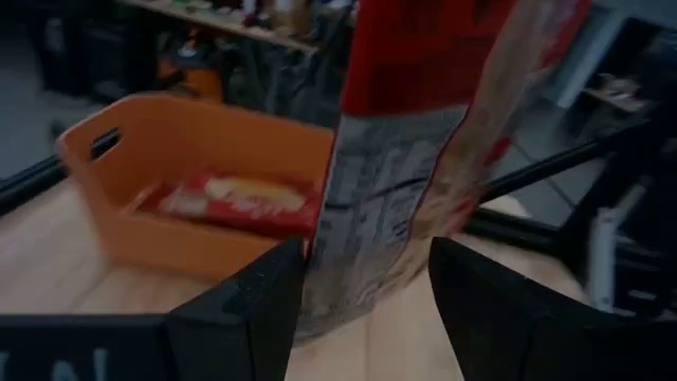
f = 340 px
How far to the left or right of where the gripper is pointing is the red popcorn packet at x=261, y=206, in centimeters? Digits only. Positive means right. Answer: -9.7
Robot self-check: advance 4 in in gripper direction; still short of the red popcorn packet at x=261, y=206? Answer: Yes.
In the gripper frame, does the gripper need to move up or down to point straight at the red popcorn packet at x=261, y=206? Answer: down
